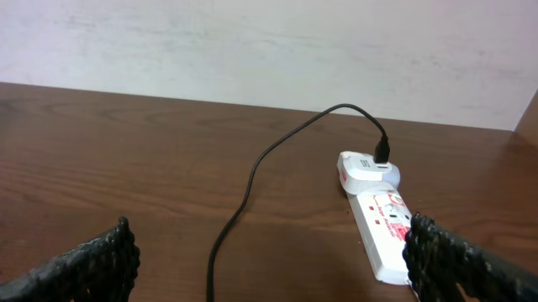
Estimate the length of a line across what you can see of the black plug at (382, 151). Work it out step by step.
Real size ≈ 3.6 cm
Edge pixels: (380, 163), (385, 135)
Apparent size = sqrt((385 - 380)^2 + (163 - 135)^2) = 28 px
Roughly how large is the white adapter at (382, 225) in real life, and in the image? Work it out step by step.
Real size ≈ 15.6 cm
Edge pixels: (363, 153), (398, 283)
Apparent size = sqrt((398 - 363)^2 + (283 - 153)^2) = 135 px
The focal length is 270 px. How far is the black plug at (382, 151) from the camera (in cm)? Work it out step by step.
Distance from the camera = focal length * real size / apparent size = 270 * 3.6 / 28 = 34.7 cm
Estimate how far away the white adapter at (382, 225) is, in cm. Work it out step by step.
Distance from the camera = focal length * real size / apparent size = 270 * 15.6 / 135 = 31.2 cm
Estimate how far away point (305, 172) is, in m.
0.41
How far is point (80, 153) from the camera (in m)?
0.41
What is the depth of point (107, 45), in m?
0.55
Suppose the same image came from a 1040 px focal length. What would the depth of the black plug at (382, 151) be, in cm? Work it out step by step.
Distance from the camera = focal length * real size / apparent size = 1040 * 3.6 / 28 = 133.7 cm
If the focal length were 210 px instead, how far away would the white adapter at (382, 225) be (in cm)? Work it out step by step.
Distance from the camera = focal length * real size / apparent size = 210 * 15.6 / 135 = 24.3 cm
